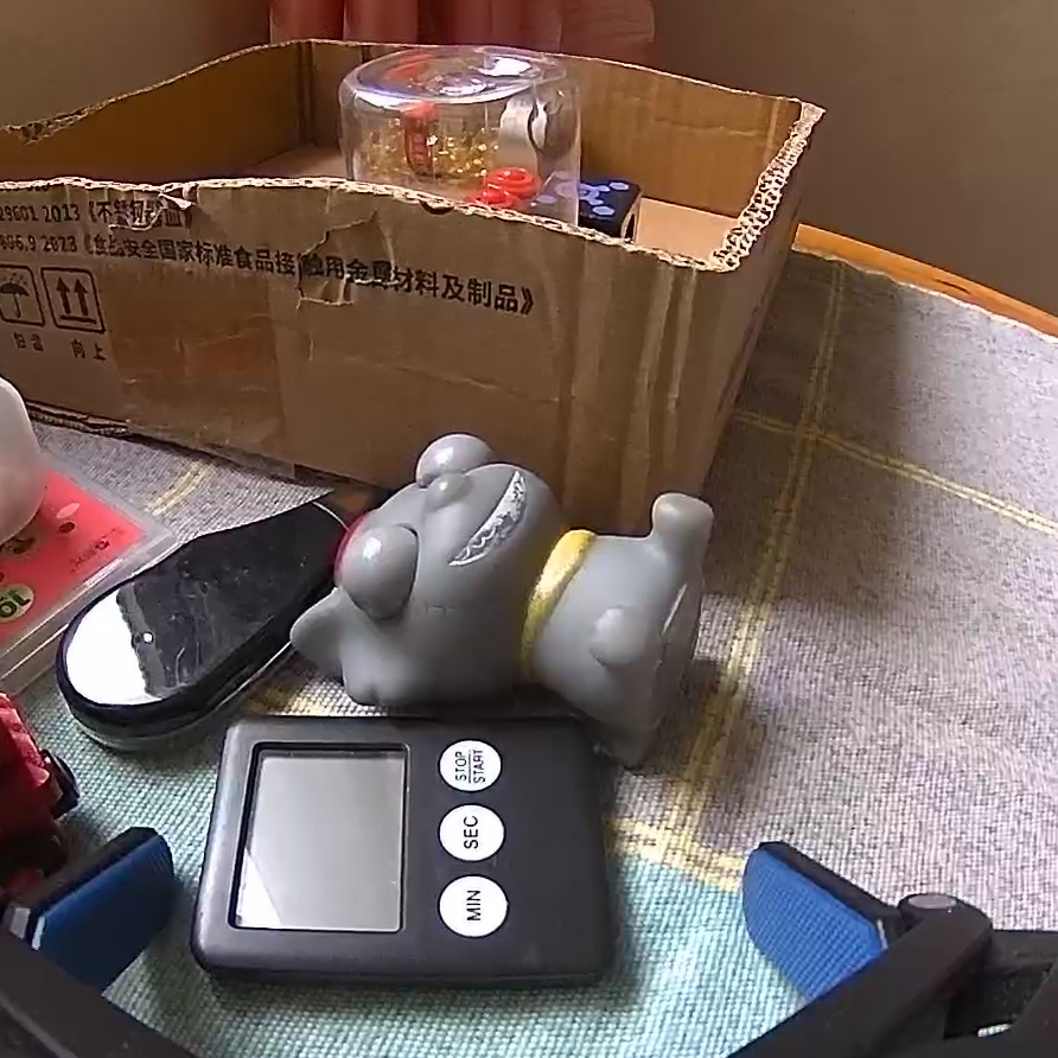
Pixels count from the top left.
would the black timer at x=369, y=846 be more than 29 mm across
yes
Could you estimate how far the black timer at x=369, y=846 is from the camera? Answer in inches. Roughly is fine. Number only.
6
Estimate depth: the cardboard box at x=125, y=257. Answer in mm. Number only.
190
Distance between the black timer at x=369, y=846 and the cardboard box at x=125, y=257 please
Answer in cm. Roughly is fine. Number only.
15
